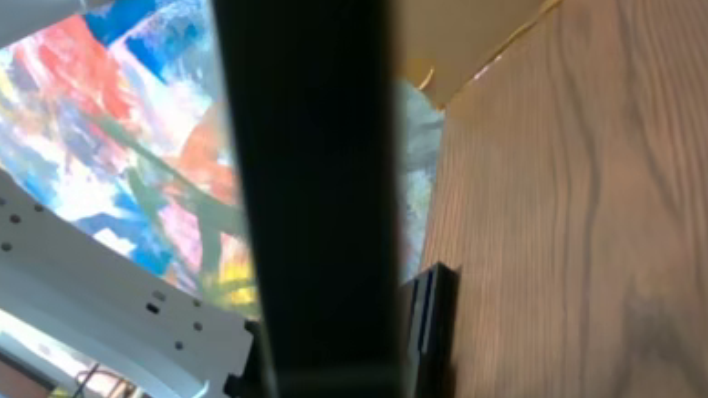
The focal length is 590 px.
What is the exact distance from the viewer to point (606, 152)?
1.577ft

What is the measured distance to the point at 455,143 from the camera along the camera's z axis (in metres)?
0.75

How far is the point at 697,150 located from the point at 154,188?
955 millimetres

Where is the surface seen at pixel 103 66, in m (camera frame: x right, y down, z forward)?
(-0.417, -0.219, 0.968)

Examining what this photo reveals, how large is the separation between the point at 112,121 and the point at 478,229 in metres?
0.74

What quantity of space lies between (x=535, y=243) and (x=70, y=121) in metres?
0.89

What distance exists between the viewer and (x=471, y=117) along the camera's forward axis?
2.476ft

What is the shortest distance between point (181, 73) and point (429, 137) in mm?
406

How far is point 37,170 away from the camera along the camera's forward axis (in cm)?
116.1

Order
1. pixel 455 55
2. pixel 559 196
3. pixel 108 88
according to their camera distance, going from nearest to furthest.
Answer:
pixel 559 196
pixel 455 55
pixel 108 88

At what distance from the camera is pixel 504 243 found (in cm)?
52.6

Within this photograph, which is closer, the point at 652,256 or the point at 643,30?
the point at 652,256

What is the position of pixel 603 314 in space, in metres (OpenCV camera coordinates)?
(0.157, 0.074, 0.381)

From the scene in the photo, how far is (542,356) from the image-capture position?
0.40m

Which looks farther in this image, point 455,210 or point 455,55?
point 455,55

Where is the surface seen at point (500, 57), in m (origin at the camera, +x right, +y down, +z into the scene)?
(0.188, -0.181, 0.791)

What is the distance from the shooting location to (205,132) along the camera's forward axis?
3.339 feet

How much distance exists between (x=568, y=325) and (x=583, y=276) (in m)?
0.04

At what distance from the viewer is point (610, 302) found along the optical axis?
1.259 feet

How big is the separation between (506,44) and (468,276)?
370 mm

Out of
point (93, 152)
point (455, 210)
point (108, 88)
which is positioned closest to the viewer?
point (455, 210)

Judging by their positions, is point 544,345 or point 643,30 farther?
point 643,30

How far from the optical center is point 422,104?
881 millimetres
